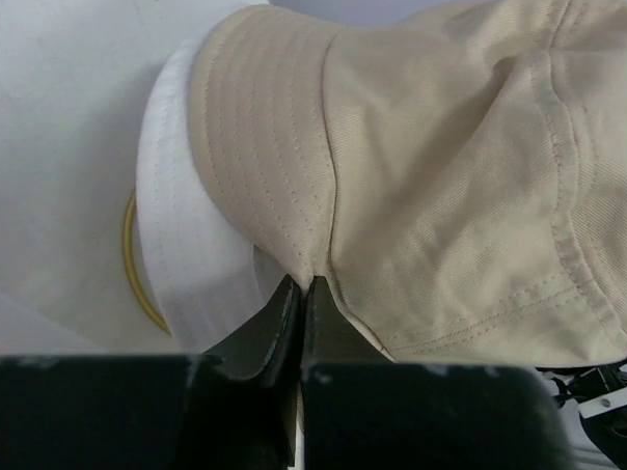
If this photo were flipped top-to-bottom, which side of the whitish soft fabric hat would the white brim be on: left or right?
left
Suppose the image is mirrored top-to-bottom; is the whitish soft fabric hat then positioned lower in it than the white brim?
yes
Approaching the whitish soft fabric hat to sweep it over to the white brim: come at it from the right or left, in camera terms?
right
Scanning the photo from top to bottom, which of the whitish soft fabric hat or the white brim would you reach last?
the white brim
